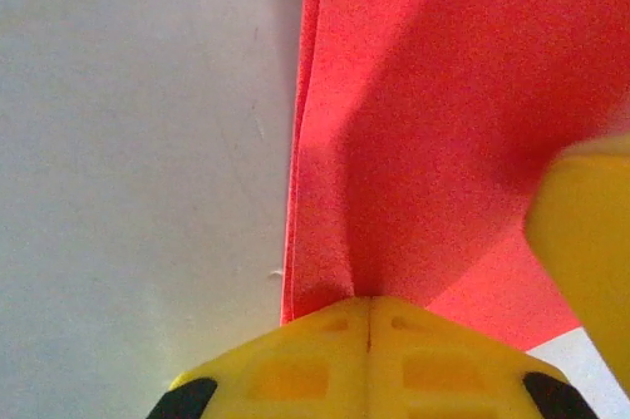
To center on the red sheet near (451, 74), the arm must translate right.
